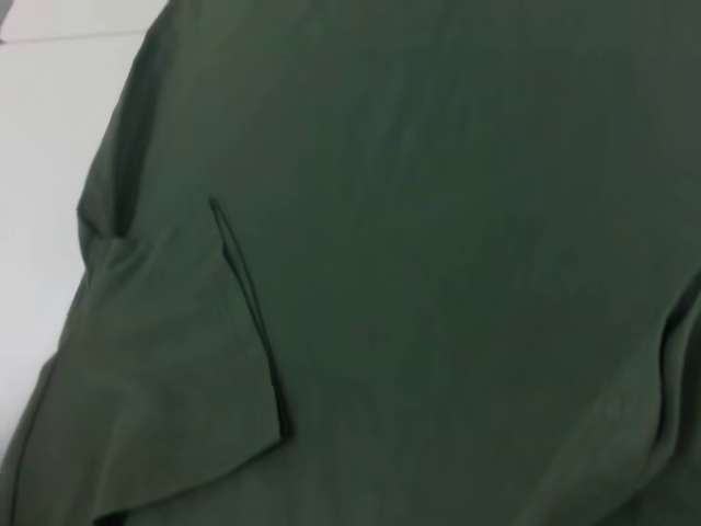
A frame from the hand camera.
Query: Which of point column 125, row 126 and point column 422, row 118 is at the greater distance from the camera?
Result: Point column 125, row 126
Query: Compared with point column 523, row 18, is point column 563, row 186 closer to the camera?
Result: Yep
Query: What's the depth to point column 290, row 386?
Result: 14 inches
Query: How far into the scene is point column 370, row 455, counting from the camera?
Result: 12 inches
